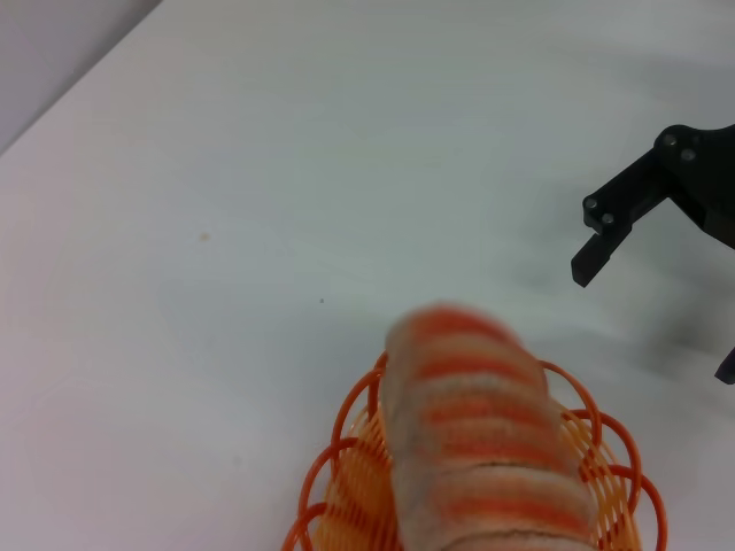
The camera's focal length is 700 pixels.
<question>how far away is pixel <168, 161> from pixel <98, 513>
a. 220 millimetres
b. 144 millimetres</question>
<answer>a.</answer>
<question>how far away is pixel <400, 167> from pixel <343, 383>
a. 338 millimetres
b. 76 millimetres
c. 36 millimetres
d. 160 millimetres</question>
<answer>d.</answer>
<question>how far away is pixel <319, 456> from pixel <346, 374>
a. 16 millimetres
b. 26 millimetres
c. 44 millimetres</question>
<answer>c.</answer>
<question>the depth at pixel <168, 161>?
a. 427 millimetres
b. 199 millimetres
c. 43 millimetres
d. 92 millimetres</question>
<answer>a.</answer>
